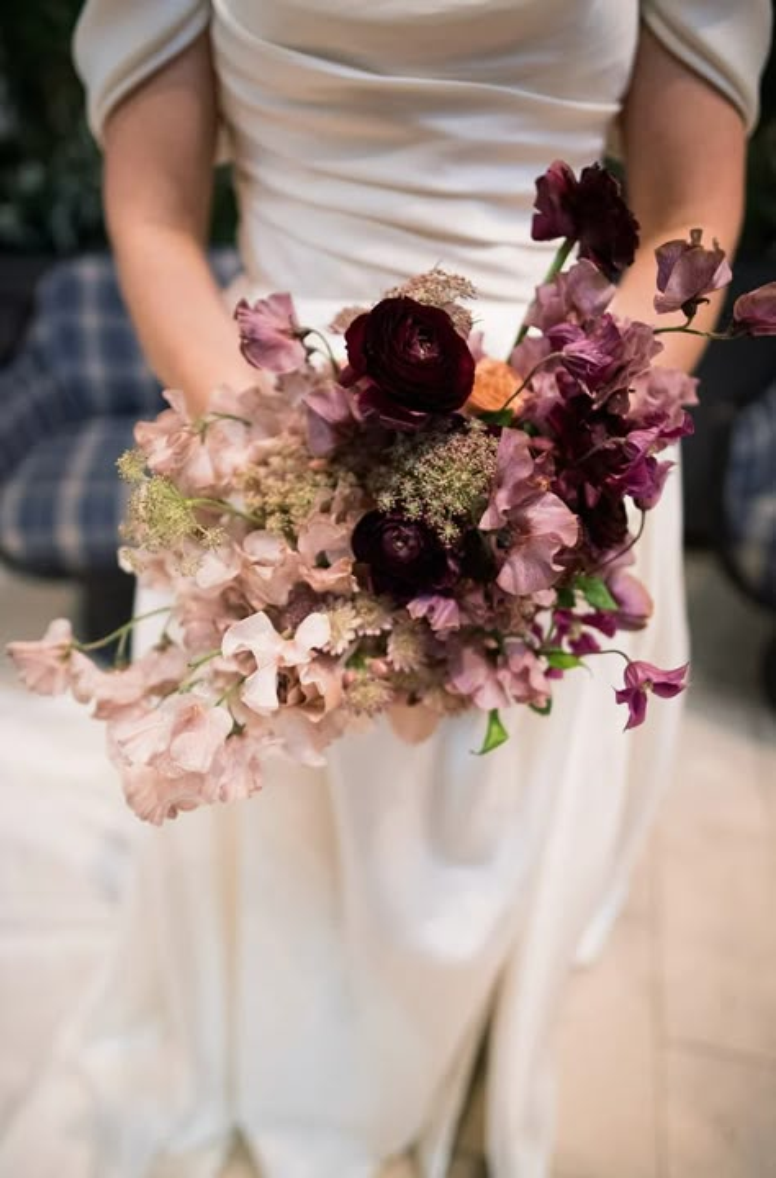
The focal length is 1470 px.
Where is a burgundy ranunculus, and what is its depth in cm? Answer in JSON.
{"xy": [408, 362], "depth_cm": 72.9}
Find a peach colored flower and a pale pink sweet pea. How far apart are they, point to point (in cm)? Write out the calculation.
Peach colored flower: at (46, 659), depth ≈ 86.1 cm
Pale pink sweet pea: at (272, 654), depth ≈ 75.4 cm
Gap in the image plane ≈ 14.1 cm
Depth gap = 86.1 - 75.4 = 10.7 cm
Straight-line distance = √(gap in the image plane² + depth gap²) = √(14.1² + 10.7²) = 17.7 cm
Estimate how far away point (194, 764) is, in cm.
73.2
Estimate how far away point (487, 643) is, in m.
0.857
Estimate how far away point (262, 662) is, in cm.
75.1
